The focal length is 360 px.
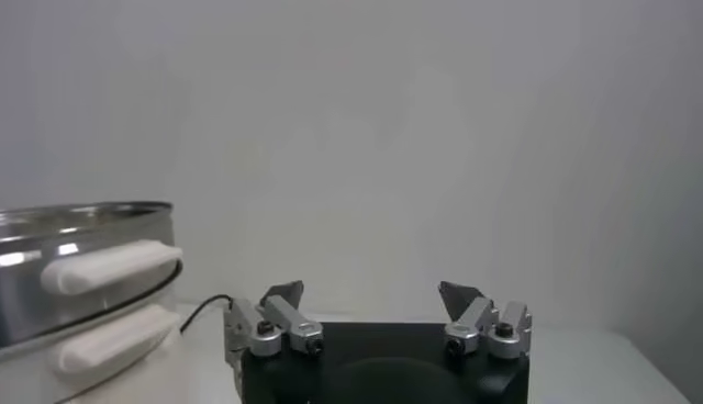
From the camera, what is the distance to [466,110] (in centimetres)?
52.0

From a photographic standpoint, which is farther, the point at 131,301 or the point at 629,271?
the point at 629,271

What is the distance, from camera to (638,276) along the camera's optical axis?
1.619 feet

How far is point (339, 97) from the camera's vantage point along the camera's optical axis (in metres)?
0.57

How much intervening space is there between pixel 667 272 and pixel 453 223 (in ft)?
0.95

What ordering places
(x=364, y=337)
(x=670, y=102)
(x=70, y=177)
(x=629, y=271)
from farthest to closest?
(x=70, y=177) > (x=629, y=271) > (x=670, y=102) > (x=364, y=337)

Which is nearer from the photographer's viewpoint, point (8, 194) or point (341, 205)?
point (341, 205)

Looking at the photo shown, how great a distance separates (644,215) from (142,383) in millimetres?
622

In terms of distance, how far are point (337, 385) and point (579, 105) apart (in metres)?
0.51

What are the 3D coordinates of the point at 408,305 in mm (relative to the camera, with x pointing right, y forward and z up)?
(85, 583, -166)

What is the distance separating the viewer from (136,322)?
299mm

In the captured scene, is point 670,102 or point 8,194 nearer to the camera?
point 670,102

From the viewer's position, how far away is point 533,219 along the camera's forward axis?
1.696 feet

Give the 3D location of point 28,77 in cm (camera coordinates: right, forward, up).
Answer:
(-68.2, 74.4, 26.3)

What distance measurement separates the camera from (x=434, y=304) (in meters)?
0.57

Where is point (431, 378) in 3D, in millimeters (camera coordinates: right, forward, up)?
(27, 129, -63)

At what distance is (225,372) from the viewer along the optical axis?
455mm

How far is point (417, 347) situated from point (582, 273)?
471 millimetres

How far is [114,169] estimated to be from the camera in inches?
28.05

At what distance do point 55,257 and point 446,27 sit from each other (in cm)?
52.0

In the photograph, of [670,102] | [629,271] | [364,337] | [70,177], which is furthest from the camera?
[70,177]

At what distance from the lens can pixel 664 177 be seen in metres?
0.47

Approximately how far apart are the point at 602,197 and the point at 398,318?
0.35 m
